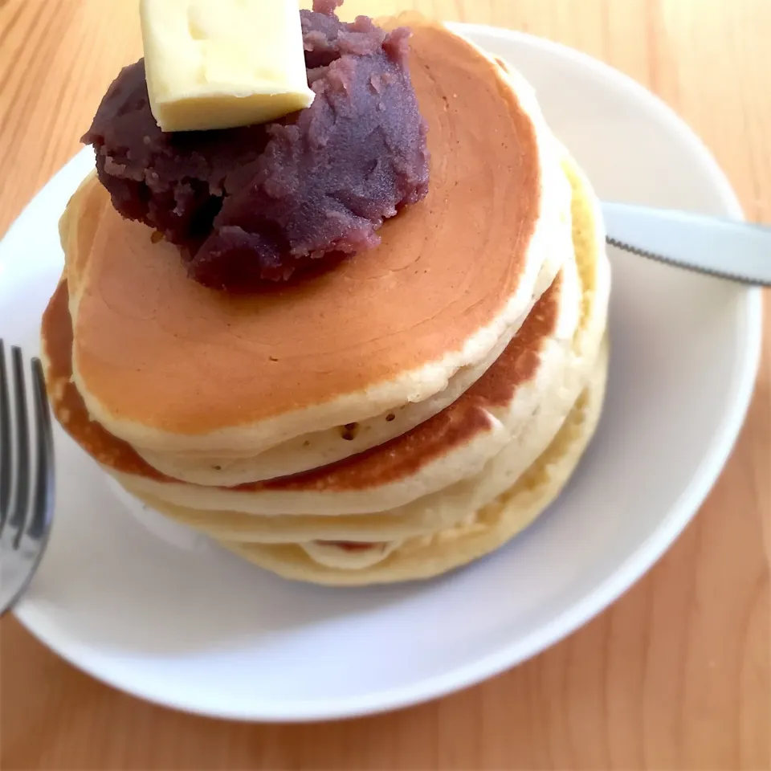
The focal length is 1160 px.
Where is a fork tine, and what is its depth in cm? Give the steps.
Location: (21, 448)
Endpoints: (16, 345), (18, 548)
Span in pixels = sqrt((18 - 16)**2 + (548 - 345)**2) = 203 px
Actual span ~ 5.2 cm
Distance = focal length * actual span / span in pixels = 1160 * 5.2 / 203 = 29.7 cm
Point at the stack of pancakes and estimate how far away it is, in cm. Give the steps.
Location: (355, 356)
Endpoints: (94, 457), (604, 260)
Span in pixels = sqrt((604 - 94)**2 + (457 - 260)**2) = 547 px
Actual span ~ 12.1 cm
Distance = focal length * actual span / span in pixels = 1160 * 12.1 / 547 = 25.7 cm
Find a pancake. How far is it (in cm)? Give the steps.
Location: (401, 516)
Endpoints: (112, 472), (589, 368)
Span in pixels = sqrt((589 - 112)**2 + (472 - 368)**2) = 488 px
Actual span ~ 11.3 cm
Distance = focal length * actual span / span in pixels = 1160 * 11.3 / 488 = 26.9 cm
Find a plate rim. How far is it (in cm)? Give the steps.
Location: (579, 607)
Endpoints: (270, 720), (742, 214)
Span in pixels = sqrt((742 - 270)**2 + (720 - 214)**2) = 692 px
Actual span ~ 15.5 cm
Distance = focal length * actual span / span in pixels = 1160 * 15.5 / 692 = 26.0 cm
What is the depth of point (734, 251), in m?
0.283
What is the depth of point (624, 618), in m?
0.279
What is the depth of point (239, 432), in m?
0.238
